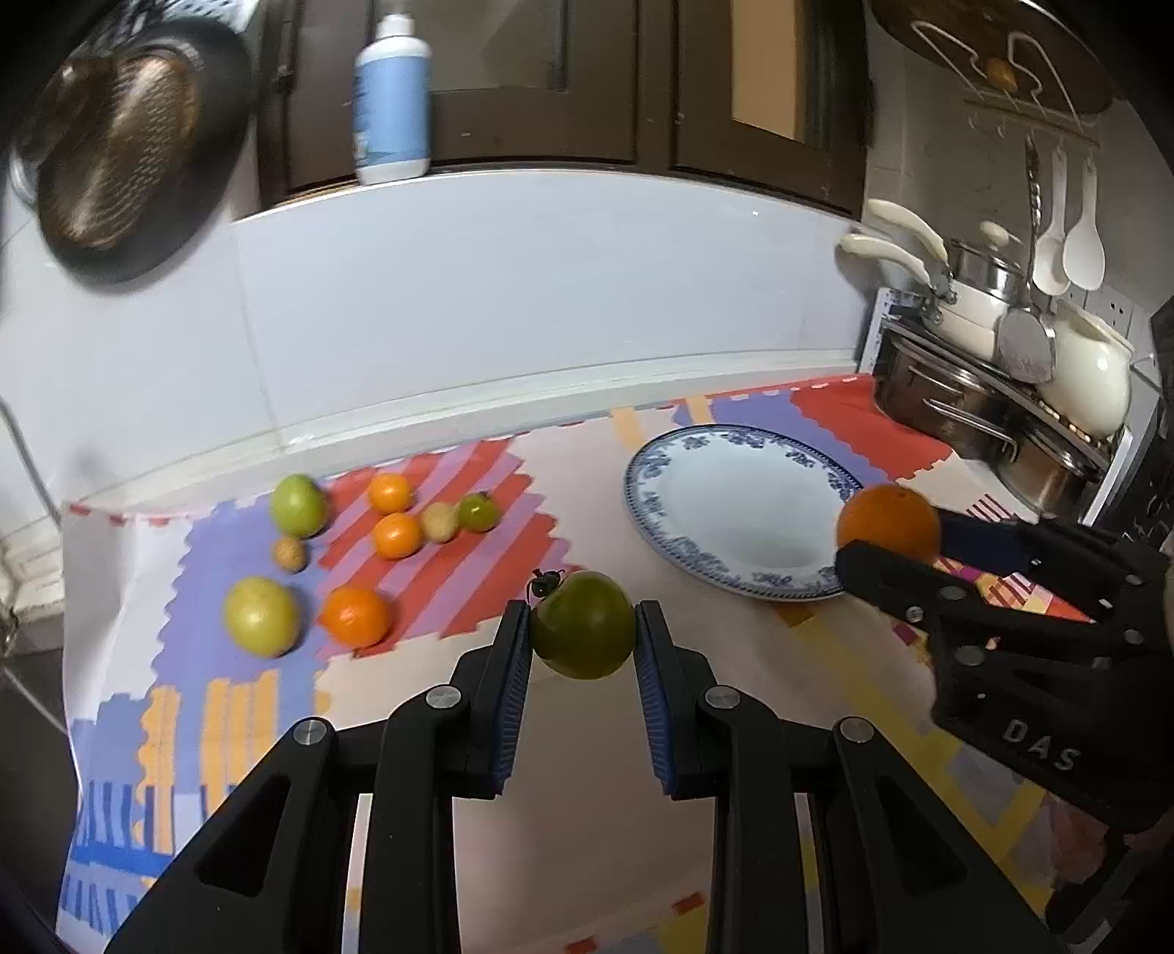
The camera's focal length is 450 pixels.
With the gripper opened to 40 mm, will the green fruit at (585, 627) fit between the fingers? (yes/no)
Yes.
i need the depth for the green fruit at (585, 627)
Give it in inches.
4.0 in from the camera.
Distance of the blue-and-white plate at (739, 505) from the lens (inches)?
That's 13.5 in.
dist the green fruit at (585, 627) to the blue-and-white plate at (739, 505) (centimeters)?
Best guess: 27.1 cm.
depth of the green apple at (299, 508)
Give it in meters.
Approximately 0.282 m.
